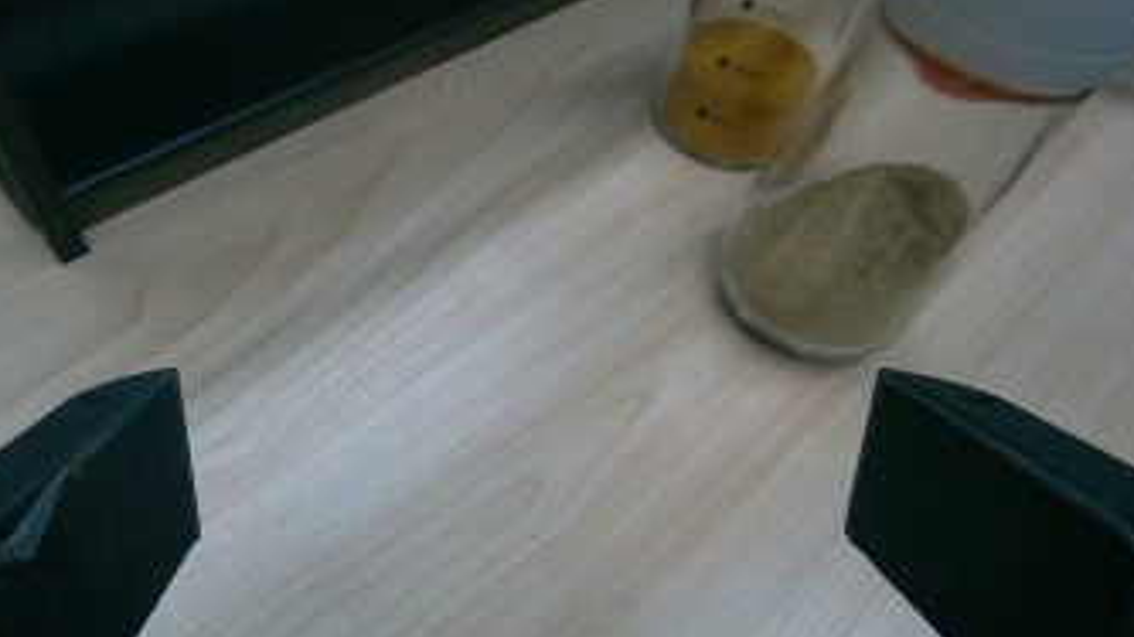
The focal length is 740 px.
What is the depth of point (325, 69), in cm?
31.6
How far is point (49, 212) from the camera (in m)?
0.252
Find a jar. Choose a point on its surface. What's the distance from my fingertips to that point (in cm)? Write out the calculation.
Where the fingertips would meet: pixel (526, 448), depth ≈ 11.4 cm
Jar: pixel (972, 63), depth ≈ 19.4 cm
Ahead = object depth - fingertip depth = 19.4 - 11.4 = 8.0 cm
Right of the fingertips ≈ 12.5 cm
Down from the fingertips ≈ -9.7 cm
Total distance = √(ahead² + right² + down²) = √(8.0² + 12.5² + (-9.7)²) = 17.7 cm
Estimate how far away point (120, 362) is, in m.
0.249
